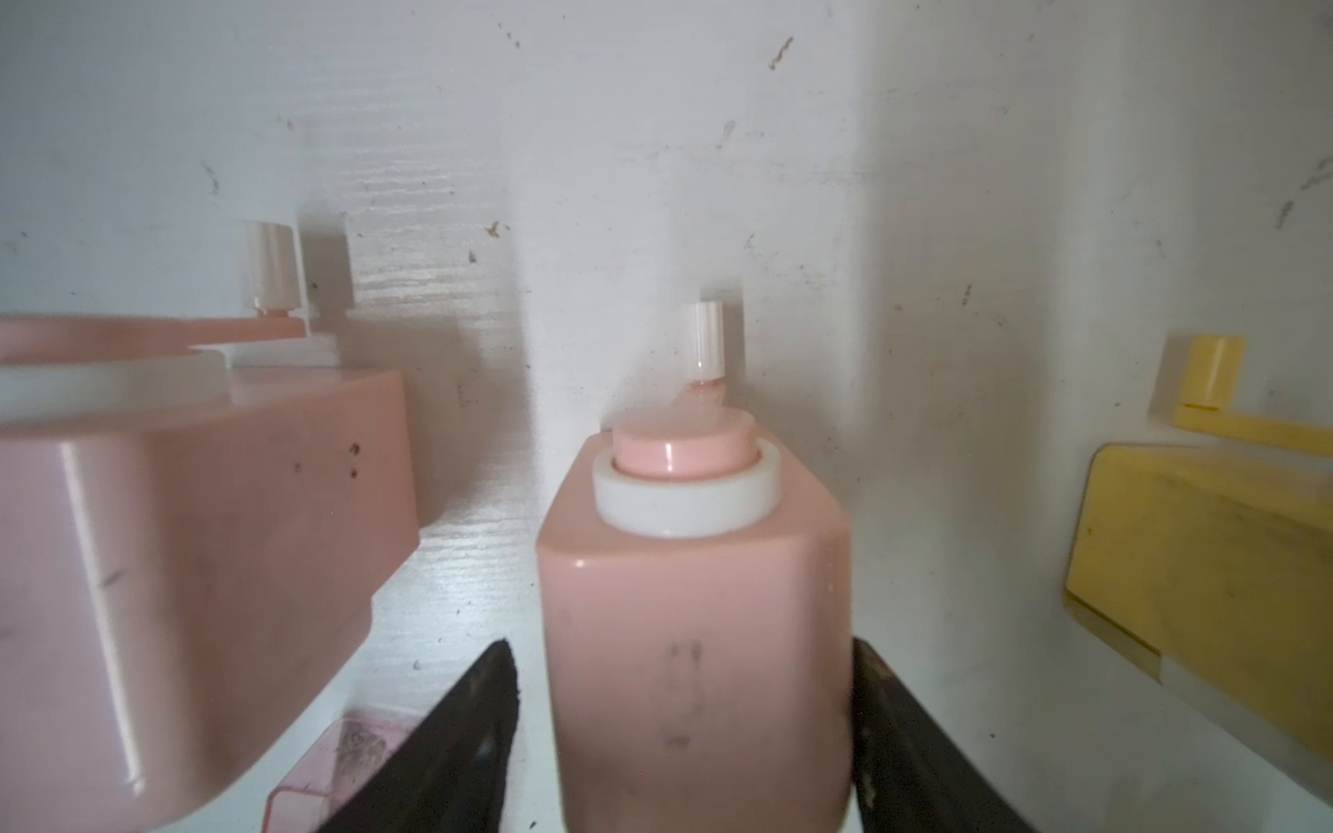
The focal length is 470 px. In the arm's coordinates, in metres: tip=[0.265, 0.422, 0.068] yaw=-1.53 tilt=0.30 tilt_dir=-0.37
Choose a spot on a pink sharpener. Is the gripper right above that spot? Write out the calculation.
Pink sharpener: at (691, 613)
Spot straight below the gripper: (674, 677)
Gap right in the image ≈ 0.000 m
Gap up in the image ≈ 0.026 m
Image right, in the arm's axes = (cos(yaw), sin(yaw)) = (cos(-1.53), sin(-1.53)) = (0.041, -0.999)
Image up, in the arm's axes = (-sin(yaw), cos(yaw)) = (0.999, 0.041)
Move = gap right × image right + gap up × image up = 0.000 × (0.041, -0.999) + 0.026 × (0.999, 0.041) = (0.026, 0.001) m
Goal = tip + move = (0.265, 0.422) + (0.026, 0.001) = (0.291, 0.423) m
Distance to move = √(0.026² + 0.001²) = 0.026 m
Lined up (within 0.02 m)? 0.026 ≥ 0.02, so no
